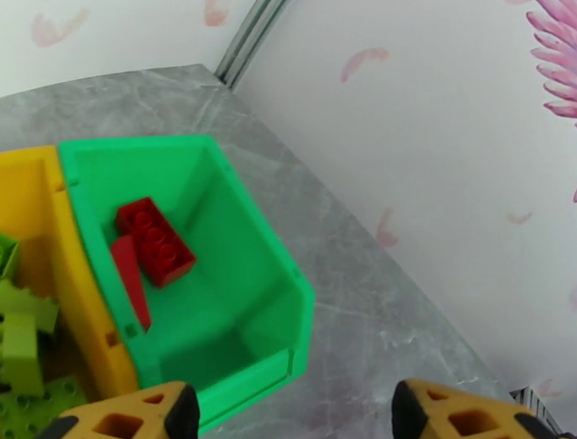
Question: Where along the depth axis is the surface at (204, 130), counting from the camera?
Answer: From where the picture was taken, the surface at (204, 130) is about 39.3 centimeters away.

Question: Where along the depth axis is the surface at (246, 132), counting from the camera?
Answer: From where the picture was taken, the surface at (246, 132) is about 43.6 centimeters away.

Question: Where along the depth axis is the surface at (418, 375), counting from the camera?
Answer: From where the picture was taken, the surface at (418, 375) is about 33.1 centimeters away.

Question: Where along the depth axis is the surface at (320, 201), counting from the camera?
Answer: From where the picture was taken, the surface at (320, 201) is about 43.1 centimeters away.

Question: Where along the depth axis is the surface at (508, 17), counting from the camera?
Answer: From where the picture was taken, the surface at (508, 17) is about 31.1 centimeters away.

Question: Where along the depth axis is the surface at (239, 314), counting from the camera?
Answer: From where the picture was taken, the surface at (239, 314) is about 25.6 centimeters away.

